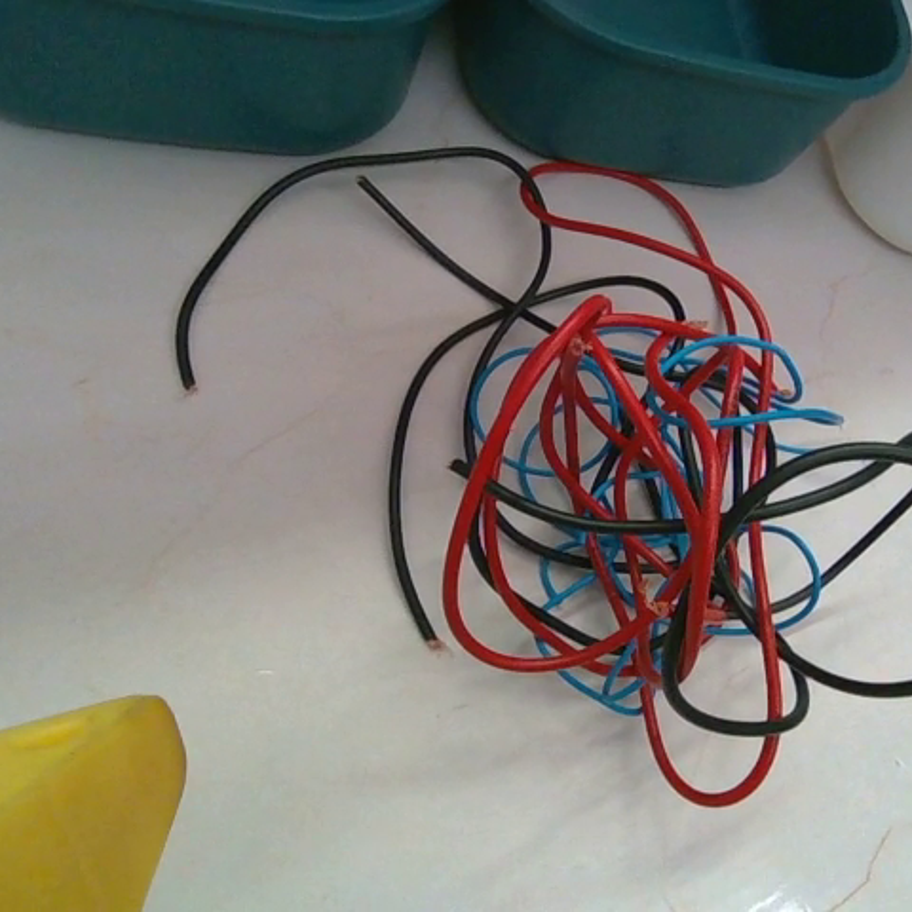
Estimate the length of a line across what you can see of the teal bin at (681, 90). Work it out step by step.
Physical size ≈ 13.9 cm
Edges: (470, 93), (878, 93)
Size in pixels = 878 - 470 = 408 px
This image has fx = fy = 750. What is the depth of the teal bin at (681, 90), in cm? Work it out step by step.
Distance from the camera = focal length × physical size / size in pixels = 750 × 13.9 / 408 = 25.6 cm
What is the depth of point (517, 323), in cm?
24.5
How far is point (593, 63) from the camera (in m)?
0.225
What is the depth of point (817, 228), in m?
0.312
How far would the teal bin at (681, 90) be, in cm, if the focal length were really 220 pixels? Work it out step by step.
Distance from the camera = focal length × physical size / size in pixels = 220 × 13.9 / 408 = 7.5 cm
